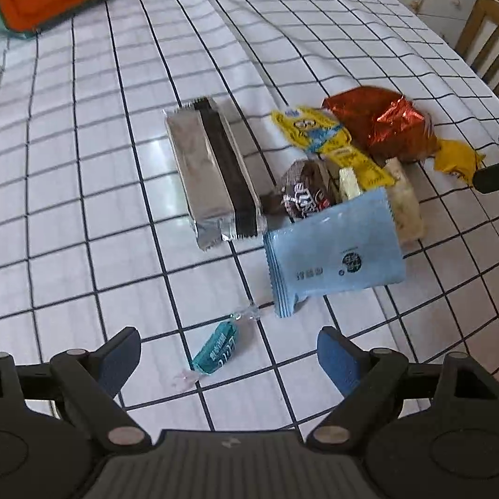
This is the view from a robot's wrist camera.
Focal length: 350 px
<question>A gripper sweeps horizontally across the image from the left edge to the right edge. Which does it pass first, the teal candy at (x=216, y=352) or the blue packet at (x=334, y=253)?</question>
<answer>the teal candy</answer>
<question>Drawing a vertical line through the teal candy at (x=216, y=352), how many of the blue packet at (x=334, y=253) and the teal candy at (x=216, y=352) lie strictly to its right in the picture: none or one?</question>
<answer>one</answer>
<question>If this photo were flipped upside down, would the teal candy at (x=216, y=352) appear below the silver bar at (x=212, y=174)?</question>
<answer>no</answer>
